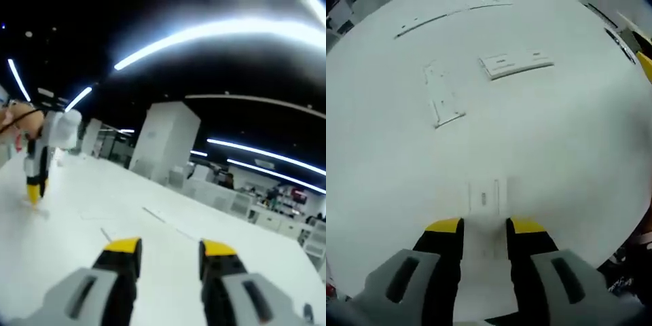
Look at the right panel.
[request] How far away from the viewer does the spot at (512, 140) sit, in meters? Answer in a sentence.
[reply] The distance between the lens and the spot at (512, 140) is 0.166 meters.
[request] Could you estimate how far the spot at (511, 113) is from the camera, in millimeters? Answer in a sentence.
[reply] The estimated depth of the spot at (511, 113) from the camera is 169 millimeters.
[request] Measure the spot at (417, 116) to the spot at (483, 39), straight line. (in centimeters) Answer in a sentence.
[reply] Taking depth into account, the spot at (417, 116) and the spot at (483, 39) are 17.7 centimeters apart.
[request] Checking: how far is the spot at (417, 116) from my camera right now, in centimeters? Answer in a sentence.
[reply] Relative to the camera, the spot at (417, 116) sits at a depth of 17.2 centimeters.
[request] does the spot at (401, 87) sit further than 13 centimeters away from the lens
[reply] yes
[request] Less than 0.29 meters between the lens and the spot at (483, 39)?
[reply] yes
